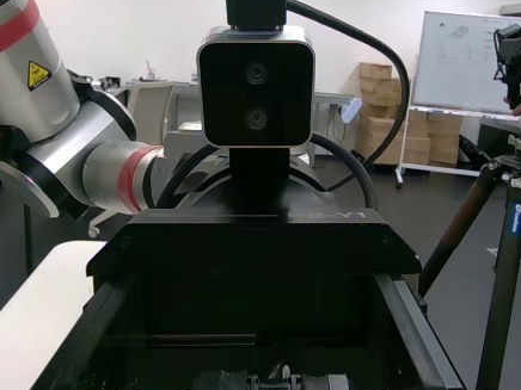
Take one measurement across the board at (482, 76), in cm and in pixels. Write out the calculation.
Physical size ≈ 86.1 cm
Endpoints: (480, 111), (487, 16)
Apparent size = sqrt((487 - 480)^2 + (111 - 16)^2) = 95 px
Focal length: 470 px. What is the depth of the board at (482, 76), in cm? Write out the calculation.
Distance = focal length * physical size / apparent size = 470 * 86.1 / 95 = 426.0 cm
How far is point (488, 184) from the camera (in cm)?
104.1
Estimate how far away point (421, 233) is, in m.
3.485
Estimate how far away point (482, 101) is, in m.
4.350
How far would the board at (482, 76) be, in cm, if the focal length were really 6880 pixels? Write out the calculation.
Distance = focal length * physical size / apparent size = 6880 * 86.1 / 95 = 6235.5 cm
